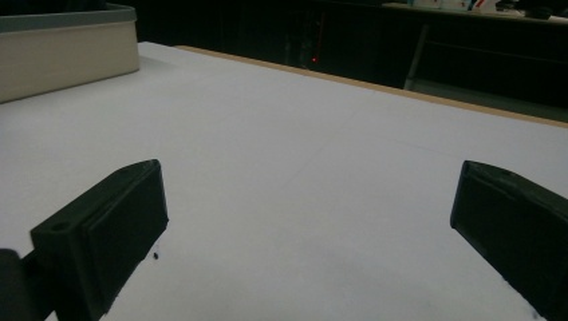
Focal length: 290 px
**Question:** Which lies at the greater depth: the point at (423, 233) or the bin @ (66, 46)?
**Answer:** the bin @ (66, 46)

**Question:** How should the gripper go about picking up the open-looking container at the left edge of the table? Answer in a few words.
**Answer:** Grip it by its rim or wall.

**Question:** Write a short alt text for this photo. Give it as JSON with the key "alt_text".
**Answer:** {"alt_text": "A mostly bare white tabletop seen between two dark gripper fingers, with part of a beige container at the left"}

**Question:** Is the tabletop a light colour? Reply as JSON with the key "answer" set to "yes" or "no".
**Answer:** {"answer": "yes"}

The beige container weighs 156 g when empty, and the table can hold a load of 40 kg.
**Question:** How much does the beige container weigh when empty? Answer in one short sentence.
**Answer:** The beige container weighs 156 g when empty.

